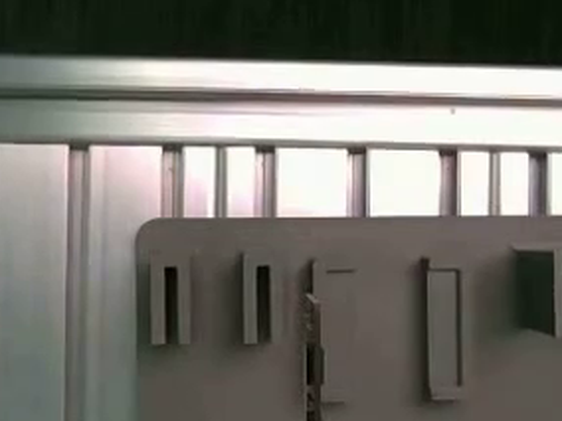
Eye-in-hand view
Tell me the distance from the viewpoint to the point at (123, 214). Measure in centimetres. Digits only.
33.0

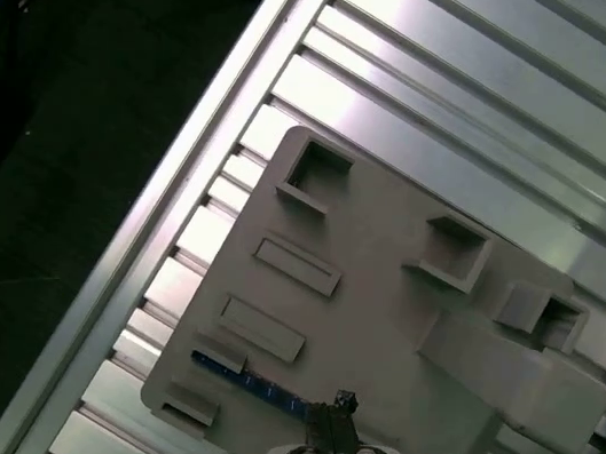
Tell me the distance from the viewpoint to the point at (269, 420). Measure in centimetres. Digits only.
28.8

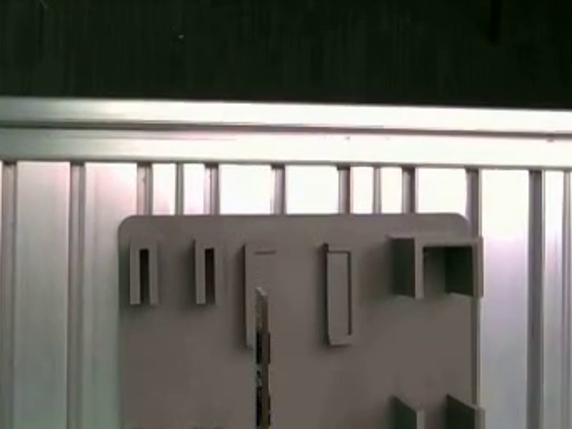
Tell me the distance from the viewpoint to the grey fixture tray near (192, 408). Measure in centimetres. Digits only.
37.8

